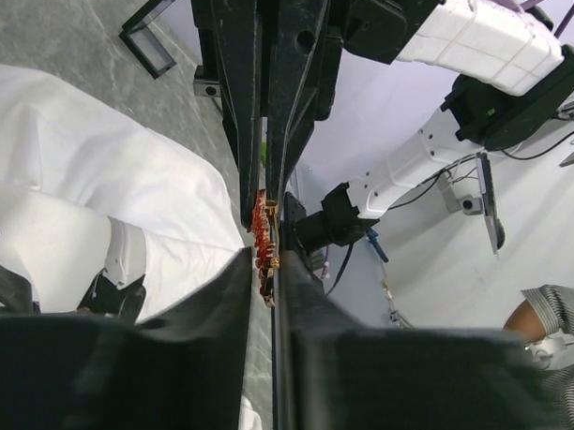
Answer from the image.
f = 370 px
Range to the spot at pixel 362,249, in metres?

1.037m

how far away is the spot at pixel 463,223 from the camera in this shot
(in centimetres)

130.1cm

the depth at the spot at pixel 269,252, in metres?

0.139m

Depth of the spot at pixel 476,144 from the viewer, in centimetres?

43.6cm

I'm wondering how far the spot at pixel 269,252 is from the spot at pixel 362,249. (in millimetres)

928mm

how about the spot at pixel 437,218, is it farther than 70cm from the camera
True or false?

true

